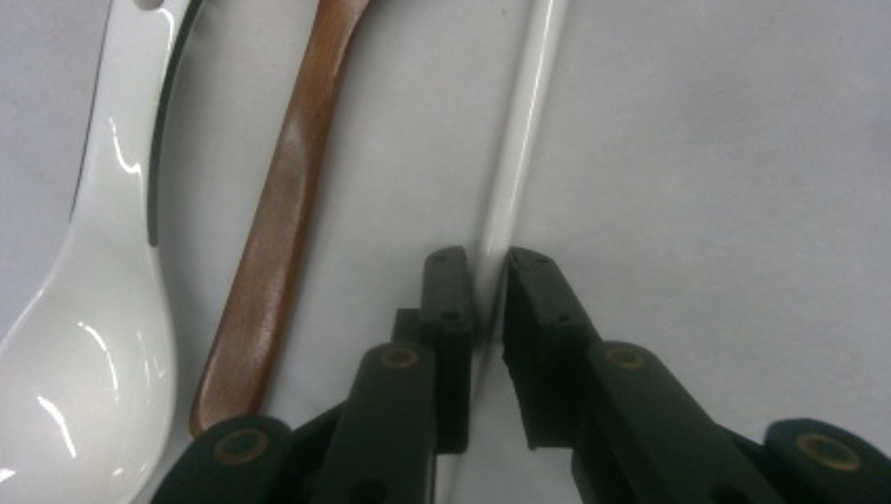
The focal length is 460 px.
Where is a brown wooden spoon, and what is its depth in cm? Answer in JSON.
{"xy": [249, 339], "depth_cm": 10.4}
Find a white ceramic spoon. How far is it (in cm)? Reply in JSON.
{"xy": [87, 351], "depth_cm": 10.1}
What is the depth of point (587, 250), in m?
0.108
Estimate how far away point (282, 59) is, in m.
0.103
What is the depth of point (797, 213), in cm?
10.6
